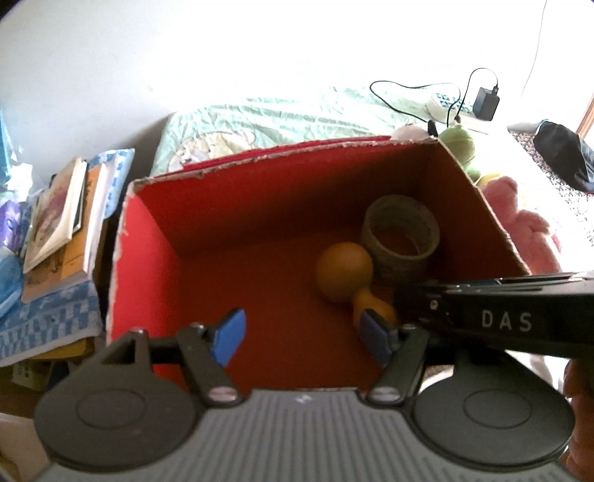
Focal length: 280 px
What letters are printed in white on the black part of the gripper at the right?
DAS
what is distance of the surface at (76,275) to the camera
29 centimetres
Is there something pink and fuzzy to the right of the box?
Yes, there is a pink fuzzy item to the right of the box.
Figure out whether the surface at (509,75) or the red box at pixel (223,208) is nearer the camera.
the red box at pixel (223,208)
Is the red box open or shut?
Open at the top
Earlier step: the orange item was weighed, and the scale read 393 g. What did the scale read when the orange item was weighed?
393 g
